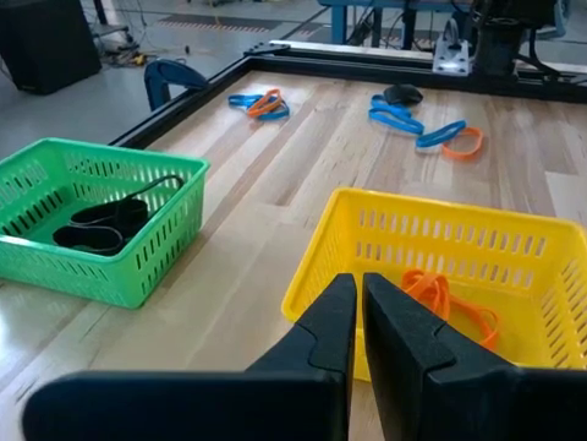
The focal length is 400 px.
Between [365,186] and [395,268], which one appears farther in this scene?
[365,186]

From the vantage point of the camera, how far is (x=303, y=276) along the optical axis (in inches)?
7.90

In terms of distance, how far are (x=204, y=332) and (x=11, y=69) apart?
3690 millimetres

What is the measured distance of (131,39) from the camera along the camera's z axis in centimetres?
396.1

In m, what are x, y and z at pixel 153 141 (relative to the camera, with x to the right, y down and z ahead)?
(-0.154, -0.087, 0.451)

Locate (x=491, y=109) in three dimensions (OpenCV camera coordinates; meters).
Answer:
(0.255, -0.143, 0.491)

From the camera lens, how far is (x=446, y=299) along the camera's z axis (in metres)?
0.227

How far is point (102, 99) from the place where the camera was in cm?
300.4

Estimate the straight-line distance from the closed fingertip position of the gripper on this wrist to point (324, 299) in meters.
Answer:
0.026

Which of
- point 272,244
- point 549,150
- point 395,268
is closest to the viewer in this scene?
point 395,268

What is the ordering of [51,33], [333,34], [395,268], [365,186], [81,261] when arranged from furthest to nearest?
1. [51,33]
2. [333,34]
3. [365,186]
4. [395,268]
5. [81,261]

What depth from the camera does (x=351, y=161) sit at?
1.317 feet

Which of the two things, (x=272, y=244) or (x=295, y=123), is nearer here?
(x=272, y=244)

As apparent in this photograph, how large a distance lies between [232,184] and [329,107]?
20.5cm

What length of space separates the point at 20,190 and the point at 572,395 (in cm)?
36.8

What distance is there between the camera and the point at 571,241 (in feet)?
0.713

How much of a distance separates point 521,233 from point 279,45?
56.4 cm

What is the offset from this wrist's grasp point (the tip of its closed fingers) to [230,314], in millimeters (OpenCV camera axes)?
(-59, 39, 147)

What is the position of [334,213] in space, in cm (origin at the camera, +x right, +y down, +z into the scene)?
(2.6, -0.4, 24.8)

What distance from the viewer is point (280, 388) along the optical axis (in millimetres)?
35

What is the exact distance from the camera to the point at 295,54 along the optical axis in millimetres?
657

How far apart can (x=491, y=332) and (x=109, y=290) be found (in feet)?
0.750

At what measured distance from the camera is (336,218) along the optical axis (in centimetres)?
25.0

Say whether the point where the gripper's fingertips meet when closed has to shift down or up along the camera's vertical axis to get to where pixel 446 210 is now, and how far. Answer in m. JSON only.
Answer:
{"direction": "up", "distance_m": 0.026}

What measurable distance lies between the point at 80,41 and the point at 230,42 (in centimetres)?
136.3

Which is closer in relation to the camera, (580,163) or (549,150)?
(580,163)

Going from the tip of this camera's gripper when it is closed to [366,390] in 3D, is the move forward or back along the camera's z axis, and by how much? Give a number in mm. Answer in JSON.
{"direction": "forward", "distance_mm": 99}
